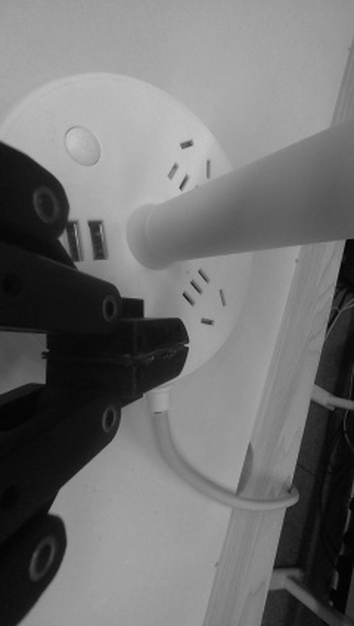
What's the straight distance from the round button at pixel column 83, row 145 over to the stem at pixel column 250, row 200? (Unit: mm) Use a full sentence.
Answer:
Measured in 3D, the distance from the round button at pixel column 83, row 145 to the stem at pixel column 250, row 200 is 63 millimetres.
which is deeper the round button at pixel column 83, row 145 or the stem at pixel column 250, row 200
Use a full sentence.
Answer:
When the round button at pixel column 83, row 145 and the stem at pixel column 250, row 200 are compared by camera distance, the farther is the round button.
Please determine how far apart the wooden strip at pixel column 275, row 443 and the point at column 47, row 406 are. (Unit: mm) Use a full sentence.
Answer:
Between the wooden strip at pixel column 275, row 443 and the point at column 47, row 406, the distance is 238 millimetres.
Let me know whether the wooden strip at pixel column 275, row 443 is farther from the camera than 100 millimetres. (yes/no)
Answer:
yes
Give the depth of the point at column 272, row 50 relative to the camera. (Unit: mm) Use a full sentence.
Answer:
The depth of the point at column 272, row 50 is 208 millimetres.
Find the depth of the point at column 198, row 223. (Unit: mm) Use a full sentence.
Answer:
The point at column 198, row 223 appears at a camera distance of 90 millimetres.
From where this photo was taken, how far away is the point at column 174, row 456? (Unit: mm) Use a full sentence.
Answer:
From the viewpoint of this photo, the point at column 174, row 456 is 156 millimetres away.
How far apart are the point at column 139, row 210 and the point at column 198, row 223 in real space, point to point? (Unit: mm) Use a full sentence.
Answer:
As the crow flies, the point at column 139, row 210 to the point at column 198, row 223 is 33 millimetres.
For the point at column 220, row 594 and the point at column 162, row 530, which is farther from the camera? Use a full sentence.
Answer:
Looking at the point at column 220, row 594 and the point at column 162, row 530, the one further back is the point at column 220, row 594.
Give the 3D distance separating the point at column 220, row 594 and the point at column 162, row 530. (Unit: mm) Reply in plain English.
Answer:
Straight-line distance, the point at column 220, row 594 to the point at column 162, row 530: 109 millimetres.
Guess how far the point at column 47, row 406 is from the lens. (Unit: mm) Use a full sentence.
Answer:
The point at column 47, row 406 appears at a camera distance of 65 millimetres.
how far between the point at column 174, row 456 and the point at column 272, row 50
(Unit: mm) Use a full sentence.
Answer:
The distance of the point at column 174, row 456 from the point at column 272, row 50 is about 255 millimetres.
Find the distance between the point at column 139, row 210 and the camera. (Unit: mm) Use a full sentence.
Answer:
The distance between the lens and the point at column 139, row 210 is 114 millimetres.
